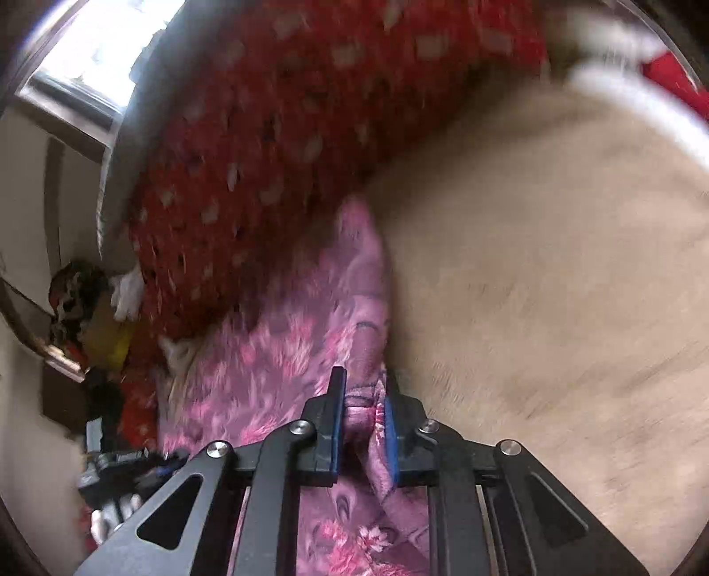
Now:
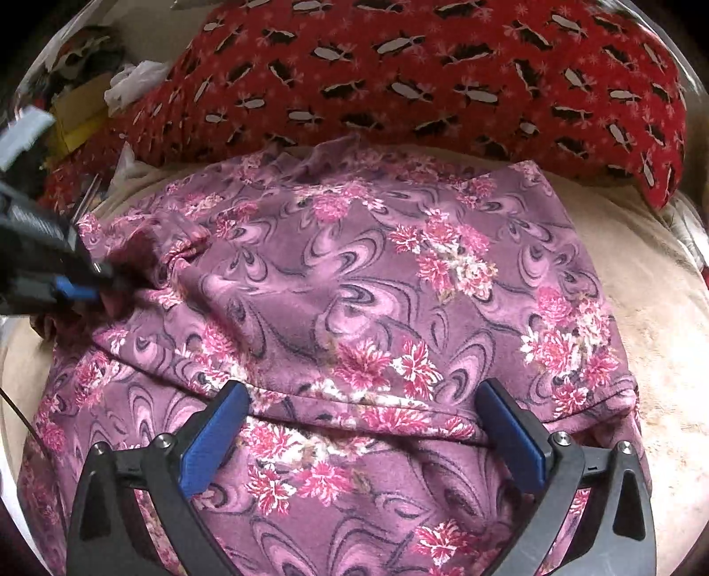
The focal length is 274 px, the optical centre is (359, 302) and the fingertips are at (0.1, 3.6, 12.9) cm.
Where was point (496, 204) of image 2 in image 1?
[327, 278]
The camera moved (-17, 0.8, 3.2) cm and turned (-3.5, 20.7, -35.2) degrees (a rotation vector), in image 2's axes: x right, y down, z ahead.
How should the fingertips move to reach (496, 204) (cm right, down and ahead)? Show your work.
Same point in image 1: (327, 278)
Lens distortion: too large to triangulate
Depth by eye ≈ 15.6 cm
Right of the camera ≈ 9.1 cm
Down from the camera ≈ -6.4 cm
Offset = (right, down, depth) - fingertips = (9.1, -6.4, 15.6) - (0.1, 3.6, 12.9) = (9.0, -10.0, 2.7) cm
Between the fingers? no
